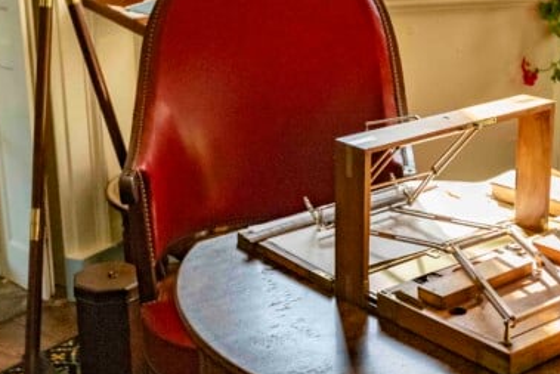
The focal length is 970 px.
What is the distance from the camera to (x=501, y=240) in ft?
5.16

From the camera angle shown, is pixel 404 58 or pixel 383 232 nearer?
pixel 383 232

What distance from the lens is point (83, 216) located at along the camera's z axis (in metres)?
3.04

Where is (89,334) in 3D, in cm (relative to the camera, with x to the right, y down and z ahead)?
(-48, 37, 248)

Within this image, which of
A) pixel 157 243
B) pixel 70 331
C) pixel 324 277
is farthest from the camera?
pixel 70 331

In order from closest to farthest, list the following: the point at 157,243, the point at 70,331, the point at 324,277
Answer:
the point at 324,277 < the point at 157,243 < the point at 70,331

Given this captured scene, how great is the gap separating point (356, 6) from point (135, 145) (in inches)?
24.3

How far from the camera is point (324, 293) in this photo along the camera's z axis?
1.49m

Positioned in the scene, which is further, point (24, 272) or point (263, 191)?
point (24, 272)

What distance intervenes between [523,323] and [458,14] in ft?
6.97

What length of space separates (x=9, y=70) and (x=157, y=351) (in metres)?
1.31

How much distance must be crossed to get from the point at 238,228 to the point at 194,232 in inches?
4.7

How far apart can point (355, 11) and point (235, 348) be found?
1.14m

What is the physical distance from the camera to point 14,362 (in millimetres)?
2779

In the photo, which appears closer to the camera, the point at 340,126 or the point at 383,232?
the point at 383,232

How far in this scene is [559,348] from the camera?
4.14ft

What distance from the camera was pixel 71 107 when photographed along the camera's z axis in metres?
2.91

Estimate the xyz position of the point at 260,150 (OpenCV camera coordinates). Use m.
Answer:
(-0.04, -0.09, 2.25)

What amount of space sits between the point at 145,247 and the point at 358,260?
731 mm

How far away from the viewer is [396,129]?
1429 millimetres

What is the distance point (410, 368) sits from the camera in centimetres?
125

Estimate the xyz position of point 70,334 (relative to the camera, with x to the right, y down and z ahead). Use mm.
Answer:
(-622, 436, 2918)

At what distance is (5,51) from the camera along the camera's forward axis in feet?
9.51
